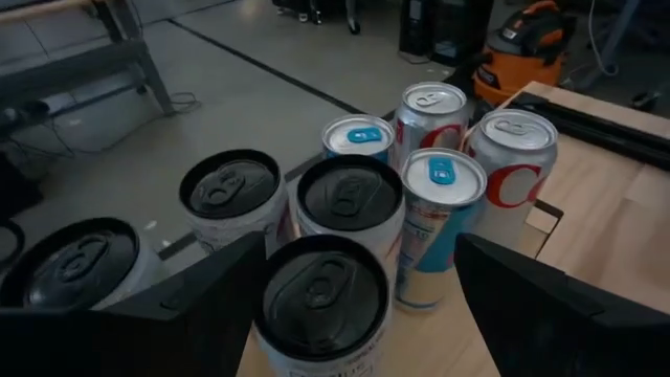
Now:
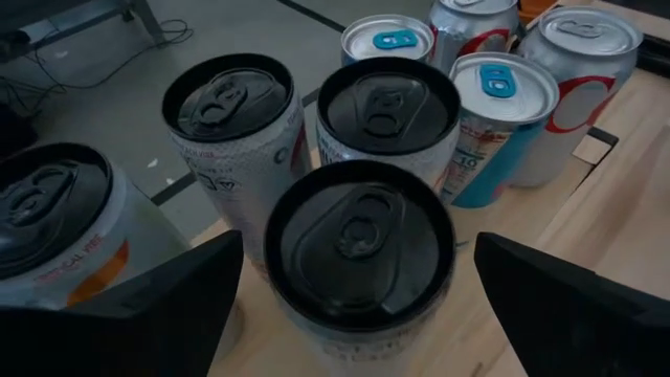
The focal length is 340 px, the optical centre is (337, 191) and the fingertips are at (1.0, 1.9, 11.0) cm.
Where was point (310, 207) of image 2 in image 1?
[287, 269]
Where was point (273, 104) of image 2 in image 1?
[264, 189]
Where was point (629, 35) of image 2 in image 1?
[549, 132]
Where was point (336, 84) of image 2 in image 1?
[313, 174]
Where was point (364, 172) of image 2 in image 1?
[328, 243]
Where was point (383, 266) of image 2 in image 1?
[336, 314]
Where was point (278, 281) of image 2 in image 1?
[260, 324]
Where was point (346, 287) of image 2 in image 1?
[308, 329]
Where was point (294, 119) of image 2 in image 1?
[280, 201]
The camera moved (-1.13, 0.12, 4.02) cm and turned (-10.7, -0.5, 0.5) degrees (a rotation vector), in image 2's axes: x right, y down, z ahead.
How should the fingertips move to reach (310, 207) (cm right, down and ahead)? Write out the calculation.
Same point in image 1: (287, 269)
Lens distortion: small
With the camera's turn undone = (287, 269) rotated by (10.7, 0.5, -0.5) degrees = (292, 205)
Disparity in x = 292 − 310 = -18 px
Pixels from centre = 292 − 337 = -45 px
Depth = (focal length × move right − pixels from centre × move ahead) ÷ disparity = (340 × (-1.13) − (-45) × 4.02) ÷ (-18) = (-384.2 − (-180.9)) ÷ (-18) = -203.3 ÷ (-18) = 11.3 cm
Right of the camera = (x − centre x) × depth ÷ focal length = (310 − 337) × 11.3 ÷ 340 = -0.9 cm
Down from the camera = (y − centre y) × depth ÷ focal length = (207 − 191) × 11.3 ÷ 340 = 0.5 cm
From the fingertips = (right, down, depth) − fingertips = (-0.9, 0.5, 11.3) − (1.0, 1.9, 11.0) = (-1.9, -1.4, 0.3) cm
If I closed now, would that point be between the fingertips? maybe
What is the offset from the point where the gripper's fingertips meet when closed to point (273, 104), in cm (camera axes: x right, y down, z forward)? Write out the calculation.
Same point in image 1: (264, 189)
Lens distortion: small, but there's too little parallax to triangulate reliably
Estimated depth ≈ 13.5 cm
Right of the camera = (x − centre x) × depth ÷ focal length = (273 − 337) × 13.5 ÷ 340 = -2.5 cm
Down from the camera = (y − centre y) × depth ÷ focal length = (104 − 191) × 13.5 ÷ 340 = -3.5 cm
From the fingertips = (right, down, depth) − fingertips = (-2.5, -3.5, 13.5) − (1.0, 1.9, 11.0) = (-3.5, -5.4, 2.5) cm
If I closed now, would that point be between the fingertips? no
